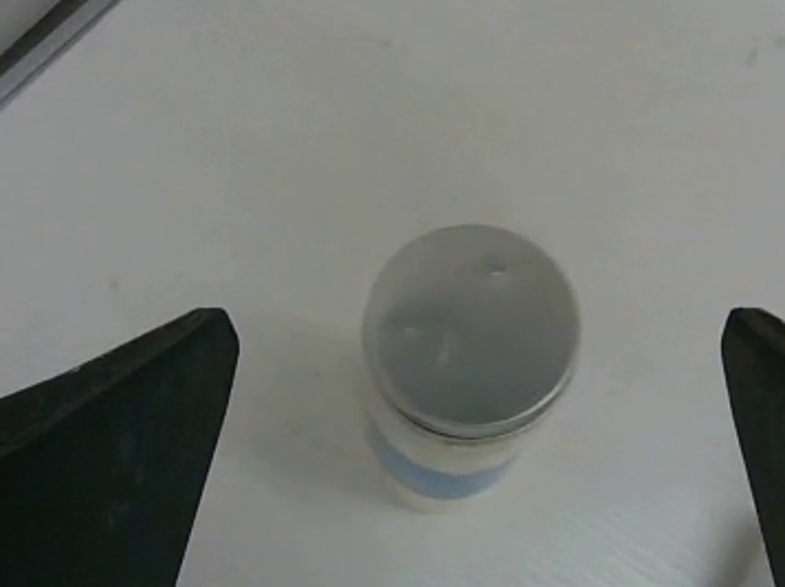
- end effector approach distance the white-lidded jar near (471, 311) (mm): 48
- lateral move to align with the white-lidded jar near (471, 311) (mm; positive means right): -4
